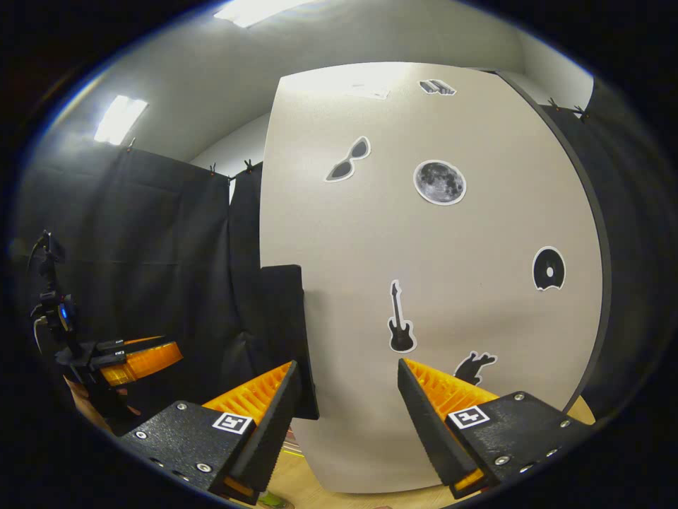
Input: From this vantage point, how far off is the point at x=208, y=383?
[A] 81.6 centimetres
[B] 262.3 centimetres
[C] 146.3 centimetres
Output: A
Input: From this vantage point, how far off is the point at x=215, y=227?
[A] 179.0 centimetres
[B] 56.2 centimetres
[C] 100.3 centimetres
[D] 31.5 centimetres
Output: C
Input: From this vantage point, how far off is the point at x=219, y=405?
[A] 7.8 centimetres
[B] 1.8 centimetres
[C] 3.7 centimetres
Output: A
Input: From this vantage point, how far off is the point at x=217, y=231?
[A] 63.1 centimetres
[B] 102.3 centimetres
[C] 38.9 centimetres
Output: B
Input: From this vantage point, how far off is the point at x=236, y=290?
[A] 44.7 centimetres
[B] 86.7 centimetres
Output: B
